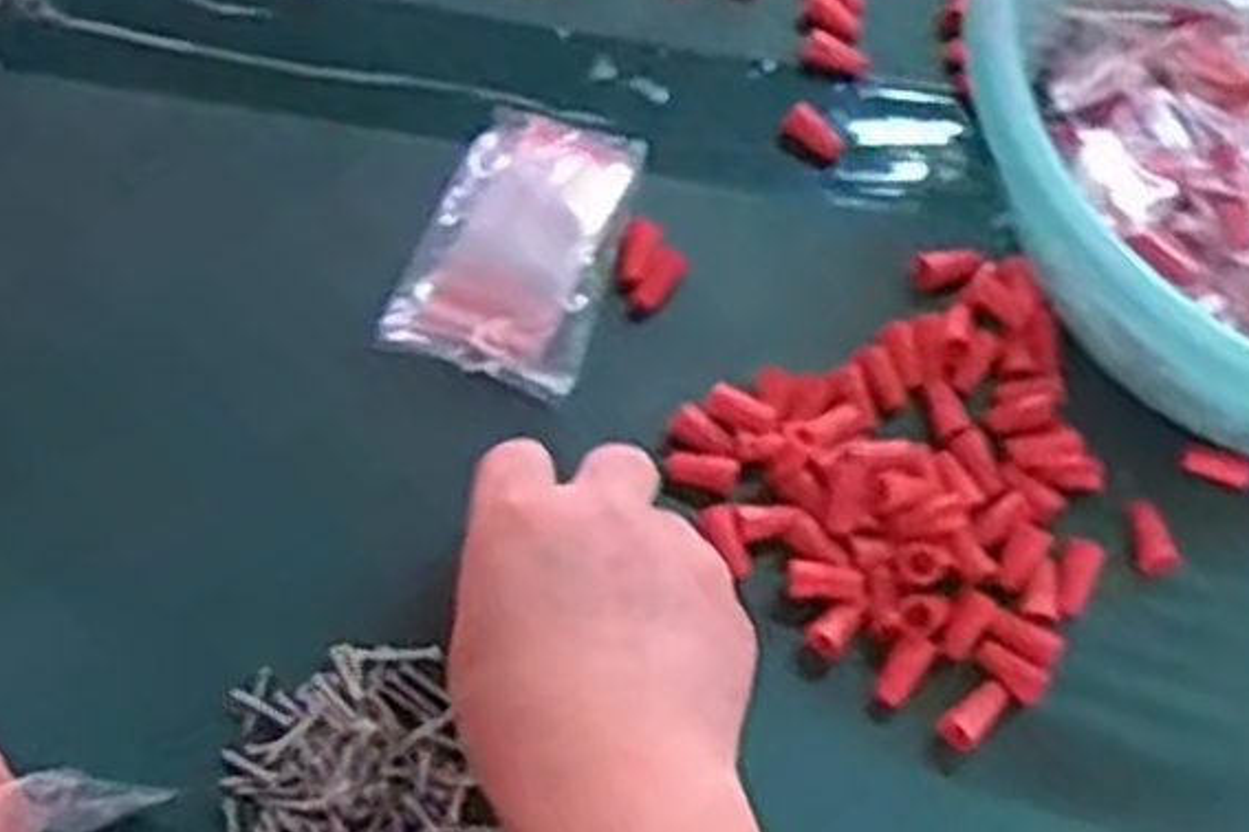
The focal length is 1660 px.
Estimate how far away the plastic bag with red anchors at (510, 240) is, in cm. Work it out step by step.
Edges: (554, 118), (471, 374)
Real span ≈ 9.3 cm
Apparent span = √((554 − 471)² + (374 − 118)²) = 269 px
Distance from the camera = focal length × real span ÷ apparent span = 1660 × 9.3 ÷ 269 = 57.4 cm
